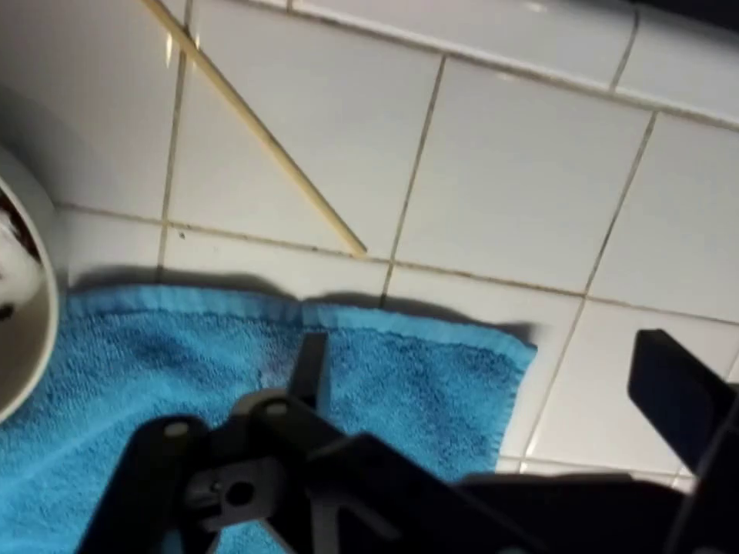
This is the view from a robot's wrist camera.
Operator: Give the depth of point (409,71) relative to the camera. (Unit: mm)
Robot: The camera sees point (409,71) at a depth of 253 mm.
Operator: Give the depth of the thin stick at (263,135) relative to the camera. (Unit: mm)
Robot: The camera sees the thin stick at (263,135) at a depth of 255 mm.
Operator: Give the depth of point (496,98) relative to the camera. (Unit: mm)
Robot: The camera sees point (496,98) at a depth of 263 mm.
